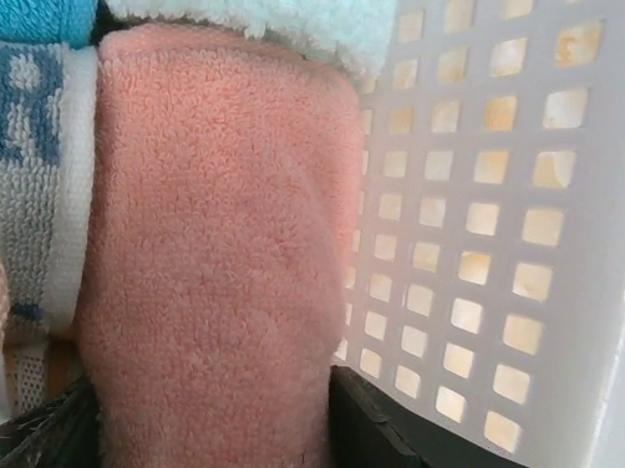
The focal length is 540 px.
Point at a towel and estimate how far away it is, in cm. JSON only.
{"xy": [211, 320], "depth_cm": 10.7}
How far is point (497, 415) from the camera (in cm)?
10.9
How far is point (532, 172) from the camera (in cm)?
9.8
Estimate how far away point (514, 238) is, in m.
0.102
